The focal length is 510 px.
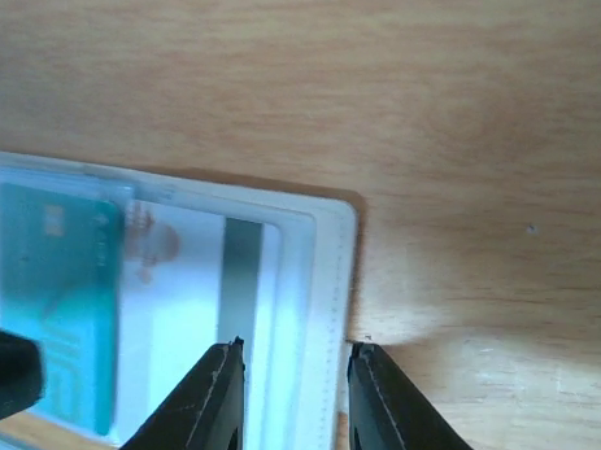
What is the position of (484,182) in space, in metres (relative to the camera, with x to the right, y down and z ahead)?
(0.046, -0.011, 0.128)

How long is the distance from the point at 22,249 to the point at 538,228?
0.171 m

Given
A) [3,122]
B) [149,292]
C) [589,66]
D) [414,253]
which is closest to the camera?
[589,66]

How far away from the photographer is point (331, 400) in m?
0.151

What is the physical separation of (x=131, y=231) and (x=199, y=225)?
2.7cm

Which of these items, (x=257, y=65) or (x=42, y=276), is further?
(x=42, y=276)

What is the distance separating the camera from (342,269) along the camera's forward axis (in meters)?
0.145

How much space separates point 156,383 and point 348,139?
0.102 m

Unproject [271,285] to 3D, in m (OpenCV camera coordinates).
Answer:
(-0.008, 0.017, 0.148)

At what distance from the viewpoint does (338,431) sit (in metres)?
0.156

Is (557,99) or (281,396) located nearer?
(557,99)

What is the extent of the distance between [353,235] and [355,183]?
0.047 ft

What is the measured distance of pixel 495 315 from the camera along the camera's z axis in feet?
0.434

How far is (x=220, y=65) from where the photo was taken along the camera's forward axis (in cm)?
15.2

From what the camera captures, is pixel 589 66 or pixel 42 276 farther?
pixel 42 276

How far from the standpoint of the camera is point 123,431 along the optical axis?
0.181 meters

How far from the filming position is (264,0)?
143 millimetres

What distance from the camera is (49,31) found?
178 mm

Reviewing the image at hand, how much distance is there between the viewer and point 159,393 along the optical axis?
0.171 meters

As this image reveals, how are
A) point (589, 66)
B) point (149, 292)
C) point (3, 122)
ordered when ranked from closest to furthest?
point (589, 66) < point (149, 292) < point (3, 122)

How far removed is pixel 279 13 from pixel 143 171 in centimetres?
6.9

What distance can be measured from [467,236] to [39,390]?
0.118m

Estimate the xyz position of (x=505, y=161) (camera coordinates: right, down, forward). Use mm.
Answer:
(50, -16, 125)
